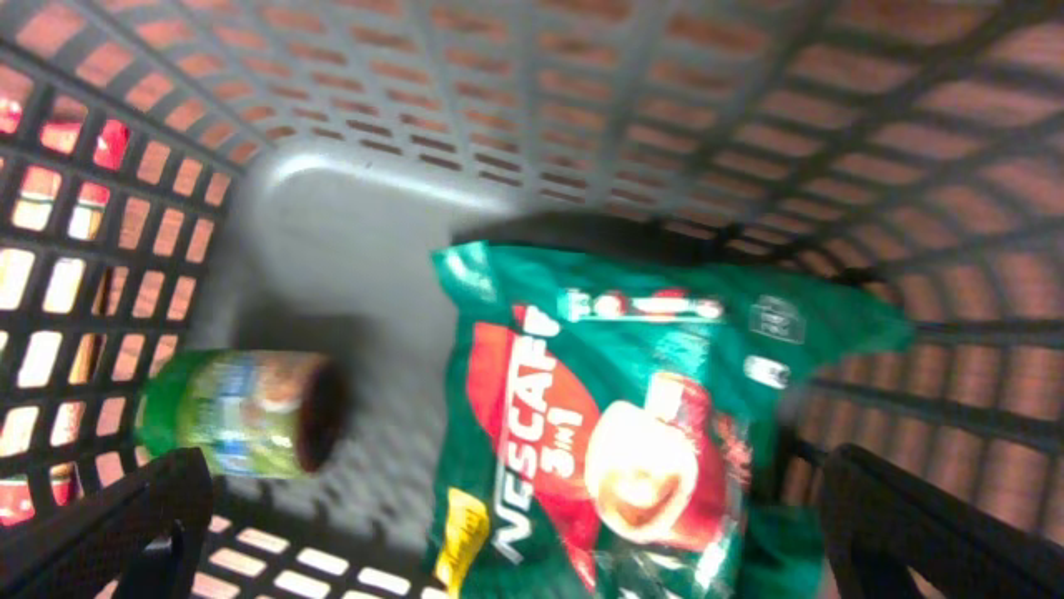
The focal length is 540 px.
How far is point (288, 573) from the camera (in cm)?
27.8
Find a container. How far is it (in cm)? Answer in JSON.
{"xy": [818, 138], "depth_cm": 17.8}
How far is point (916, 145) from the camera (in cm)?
16.5
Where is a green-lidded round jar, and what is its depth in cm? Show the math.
Location: (250, 406)
Endpoints: (241, 474), (244, 351)
Apparent size = √((244 - 241)² + (474 - 351)²) = 123 px
Physical size ≈ 6.5 cm
Distance from the camera = focal length · physical size / apparent size = 540 · 6.5 / 123 = 28.5 cm
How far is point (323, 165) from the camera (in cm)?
33.4
